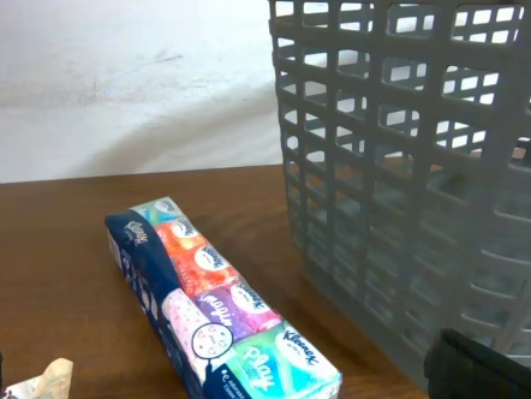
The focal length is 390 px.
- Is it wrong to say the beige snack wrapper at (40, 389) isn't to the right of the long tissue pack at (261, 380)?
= no
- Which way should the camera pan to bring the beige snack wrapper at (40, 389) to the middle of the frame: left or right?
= left
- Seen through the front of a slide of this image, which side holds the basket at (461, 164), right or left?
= right
